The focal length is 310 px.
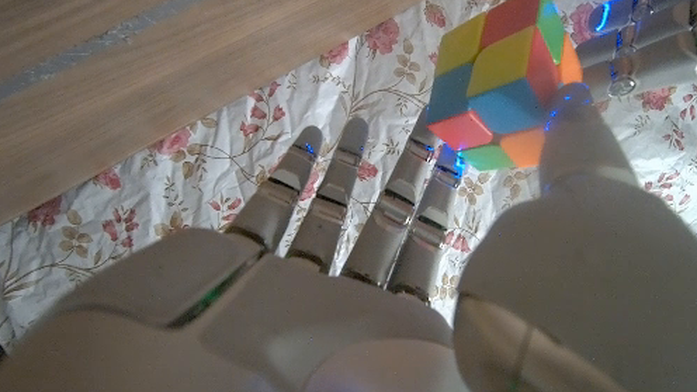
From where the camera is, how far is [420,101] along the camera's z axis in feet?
1.724

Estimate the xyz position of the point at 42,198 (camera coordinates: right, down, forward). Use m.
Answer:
(-0.413, 0.005, 0.488)

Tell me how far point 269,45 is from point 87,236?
39.2 centimetres

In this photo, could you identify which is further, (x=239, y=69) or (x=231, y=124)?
(x=231, y=124)

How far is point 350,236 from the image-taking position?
0.547 m

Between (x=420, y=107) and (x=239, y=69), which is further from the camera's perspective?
(x=420, y=107)

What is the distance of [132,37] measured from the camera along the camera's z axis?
0.274m

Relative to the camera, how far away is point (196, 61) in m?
0.352

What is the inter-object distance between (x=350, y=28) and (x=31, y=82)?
359mm

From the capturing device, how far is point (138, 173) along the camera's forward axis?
52.1cm

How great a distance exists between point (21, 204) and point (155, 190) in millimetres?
143

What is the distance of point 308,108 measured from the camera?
20.83 inches

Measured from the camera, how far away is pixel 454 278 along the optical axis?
55.3cm

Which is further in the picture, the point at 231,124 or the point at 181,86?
the point at 231,124

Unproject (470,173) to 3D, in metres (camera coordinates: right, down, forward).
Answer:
(0.219, -0.037, 0.539)

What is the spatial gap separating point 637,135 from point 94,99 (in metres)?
0.780

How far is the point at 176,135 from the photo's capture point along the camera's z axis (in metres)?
0.518
